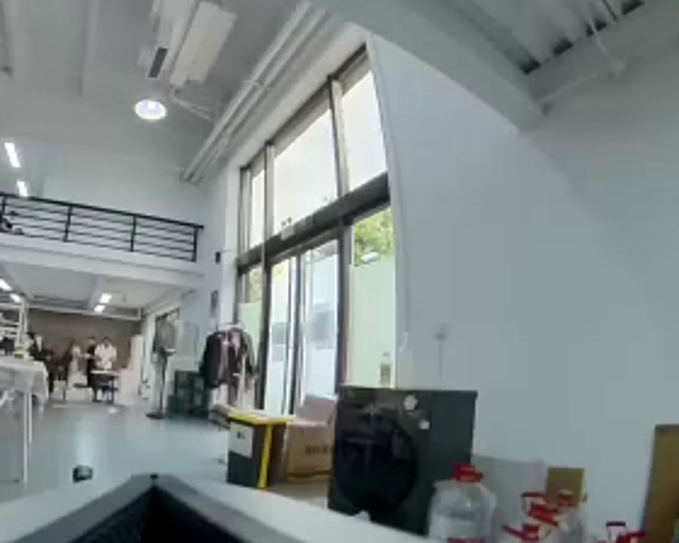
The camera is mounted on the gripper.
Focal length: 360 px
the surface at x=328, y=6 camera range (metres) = 1.48
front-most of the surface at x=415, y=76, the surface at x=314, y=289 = surface at x=415, y=76
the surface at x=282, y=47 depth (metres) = 4.29
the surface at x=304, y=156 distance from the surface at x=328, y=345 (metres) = 2.57
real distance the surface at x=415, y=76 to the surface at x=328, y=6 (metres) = 1.86
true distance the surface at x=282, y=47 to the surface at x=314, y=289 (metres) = 2.97
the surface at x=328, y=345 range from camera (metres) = 4.01
